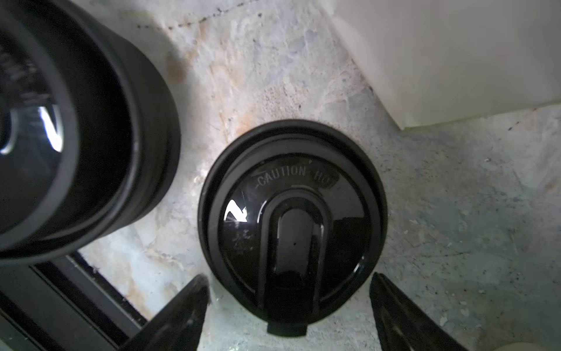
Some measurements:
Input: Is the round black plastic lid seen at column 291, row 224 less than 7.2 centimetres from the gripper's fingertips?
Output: Yes.
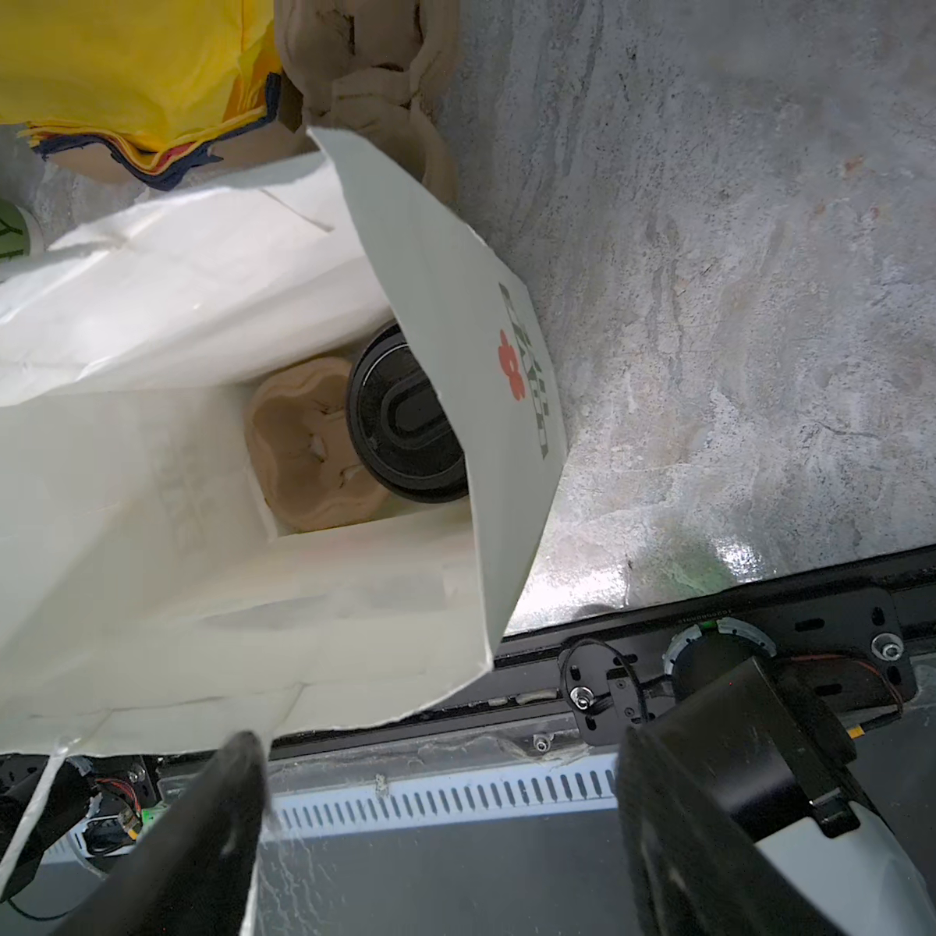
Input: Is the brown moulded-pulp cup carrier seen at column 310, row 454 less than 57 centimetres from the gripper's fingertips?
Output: Yes.
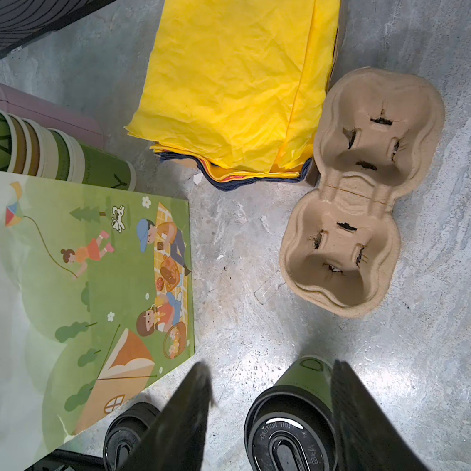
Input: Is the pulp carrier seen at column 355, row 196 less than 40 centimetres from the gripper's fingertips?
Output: Yes.
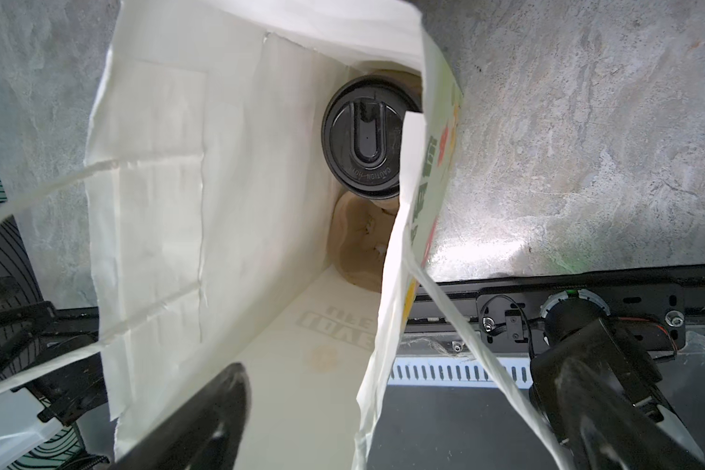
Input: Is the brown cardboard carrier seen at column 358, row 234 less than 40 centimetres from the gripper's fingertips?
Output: Yes.
